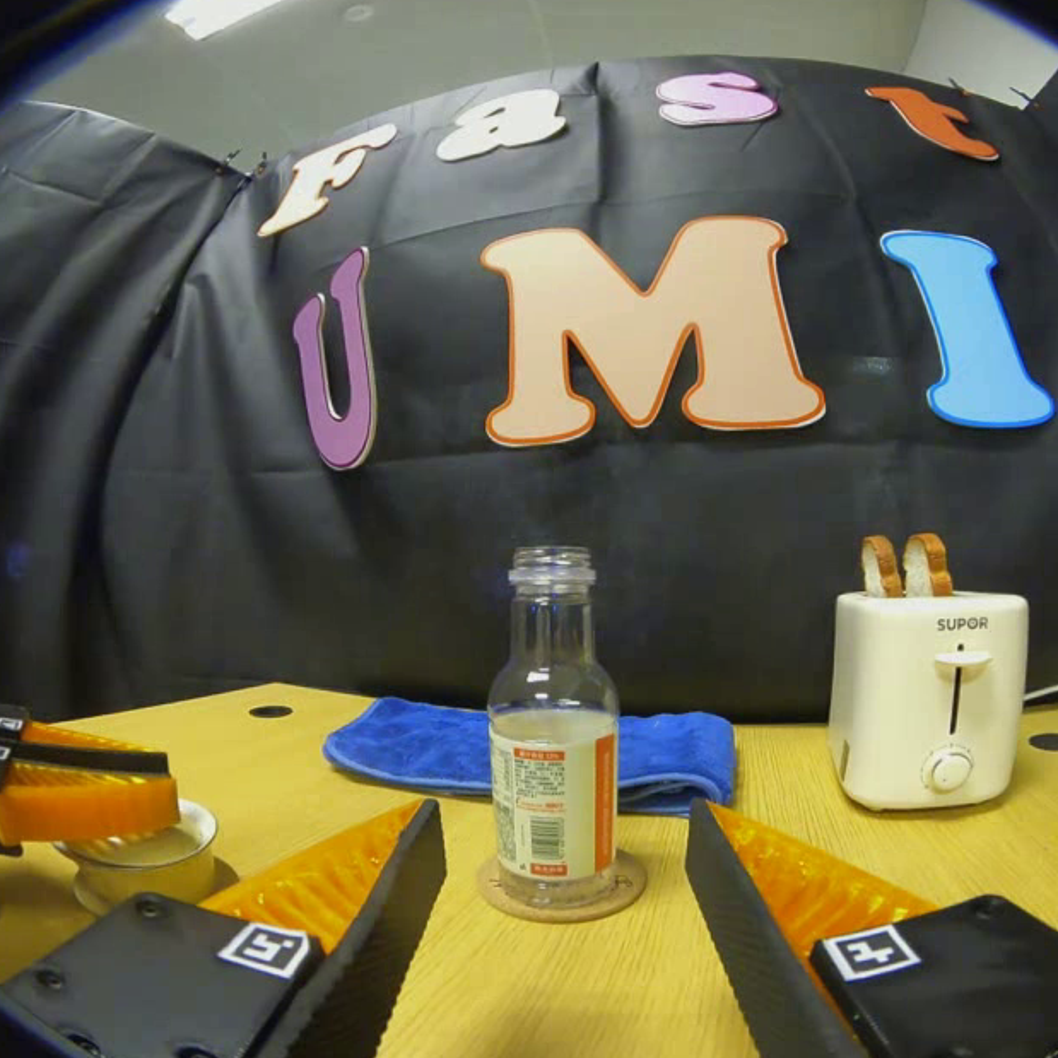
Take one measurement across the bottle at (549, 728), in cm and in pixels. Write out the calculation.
Physical size ≈ 5.6 cm
Endpoints: (491, 728), (616, 728)
Apparent size = 616 - 491 = 125 px
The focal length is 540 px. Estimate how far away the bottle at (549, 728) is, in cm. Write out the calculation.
Depth = focal length × physical size / apparent size = 540 × 5.6 / 125 = 24.2 cm
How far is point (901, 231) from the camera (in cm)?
45.0
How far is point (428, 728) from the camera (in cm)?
48.1
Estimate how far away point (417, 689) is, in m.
0.673
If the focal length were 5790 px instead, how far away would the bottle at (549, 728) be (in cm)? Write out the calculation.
Depth = focal length × physical size / apparent size = 5790 × 5.6 / 125 = 259.4 cm
